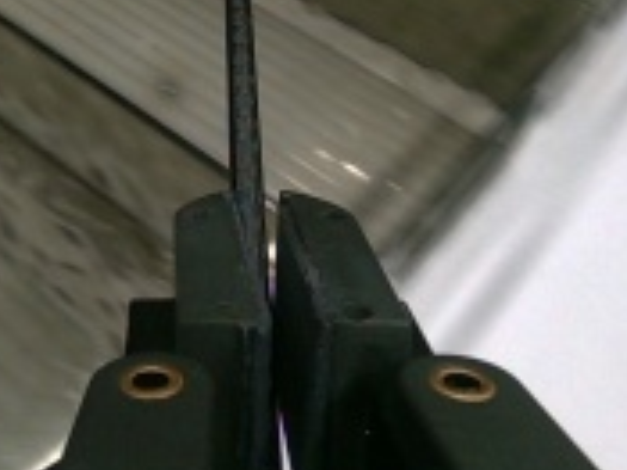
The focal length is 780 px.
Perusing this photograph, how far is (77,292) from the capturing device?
24.2 cm

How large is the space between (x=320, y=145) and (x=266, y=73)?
4.6cm

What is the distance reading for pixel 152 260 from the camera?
0.645ft

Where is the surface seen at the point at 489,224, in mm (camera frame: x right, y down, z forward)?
(67, -4, 321)

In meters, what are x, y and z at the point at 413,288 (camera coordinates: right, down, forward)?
(0.035, 0.019, 0.294)

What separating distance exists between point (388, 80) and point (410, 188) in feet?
0.201

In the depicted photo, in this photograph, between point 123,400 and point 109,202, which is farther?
point 109,202

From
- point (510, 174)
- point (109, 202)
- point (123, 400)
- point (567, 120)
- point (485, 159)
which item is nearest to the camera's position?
point (123, 400)

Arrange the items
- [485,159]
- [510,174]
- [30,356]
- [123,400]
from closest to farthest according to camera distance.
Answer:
[123,400] → [30,356] → [485,159] → [510,174]

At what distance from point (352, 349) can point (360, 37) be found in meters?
0.307

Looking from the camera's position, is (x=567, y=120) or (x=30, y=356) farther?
(x=567, y=120)

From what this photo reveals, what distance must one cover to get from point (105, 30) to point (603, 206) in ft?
0.745

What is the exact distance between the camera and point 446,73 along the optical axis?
0.354m

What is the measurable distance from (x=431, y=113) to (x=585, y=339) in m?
0.114

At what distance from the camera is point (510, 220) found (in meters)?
0.324

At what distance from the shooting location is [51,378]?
0.240 m

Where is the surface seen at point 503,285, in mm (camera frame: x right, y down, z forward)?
(68, 18, 304)

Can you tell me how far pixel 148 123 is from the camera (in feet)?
0.701

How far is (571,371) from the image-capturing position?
28.7 cm

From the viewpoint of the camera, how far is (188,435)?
0.063m

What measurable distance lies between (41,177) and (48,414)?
0.076m

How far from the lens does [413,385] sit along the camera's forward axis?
73 mm
